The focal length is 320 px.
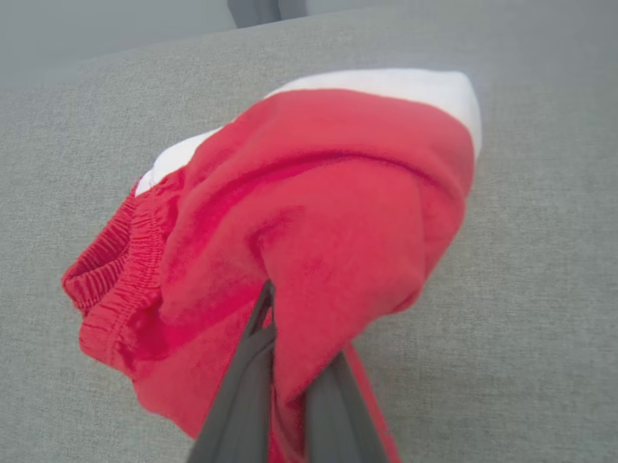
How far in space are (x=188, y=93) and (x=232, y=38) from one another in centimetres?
6.0

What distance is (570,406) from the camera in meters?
0.149

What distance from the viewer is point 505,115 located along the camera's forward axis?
0.195 m

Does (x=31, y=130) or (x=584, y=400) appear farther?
(x=31, y=130)

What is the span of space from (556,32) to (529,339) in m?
0.201

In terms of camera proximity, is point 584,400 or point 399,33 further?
point 399,33

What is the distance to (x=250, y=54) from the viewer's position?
0.244 metres

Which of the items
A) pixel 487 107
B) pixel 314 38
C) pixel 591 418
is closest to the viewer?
pixel 591 418

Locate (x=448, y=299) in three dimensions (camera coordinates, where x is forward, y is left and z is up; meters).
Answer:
(0.169, -0.071, -0.035)

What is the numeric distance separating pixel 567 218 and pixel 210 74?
251mm

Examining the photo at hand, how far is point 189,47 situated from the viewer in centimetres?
25.5

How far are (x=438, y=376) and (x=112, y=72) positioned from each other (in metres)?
0.326

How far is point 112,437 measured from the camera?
16.3 centimetres

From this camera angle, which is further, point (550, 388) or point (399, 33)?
point (399, 33)

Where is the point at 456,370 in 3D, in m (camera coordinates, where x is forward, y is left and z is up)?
(0.158, -0.070, -0.067)

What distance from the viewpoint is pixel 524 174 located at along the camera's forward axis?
183mm

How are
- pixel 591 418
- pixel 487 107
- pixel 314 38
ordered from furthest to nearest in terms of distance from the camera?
pixel 314 38
pixel 487 107
pixel 591 418

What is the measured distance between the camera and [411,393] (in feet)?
0.512

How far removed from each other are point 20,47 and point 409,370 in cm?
81.6

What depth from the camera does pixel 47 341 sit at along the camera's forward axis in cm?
18.2

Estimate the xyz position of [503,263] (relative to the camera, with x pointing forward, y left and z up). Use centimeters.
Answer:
(17.2, -10.0, -1.6)

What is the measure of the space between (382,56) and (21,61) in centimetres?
73.8

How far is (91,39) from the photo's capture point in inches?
20.94
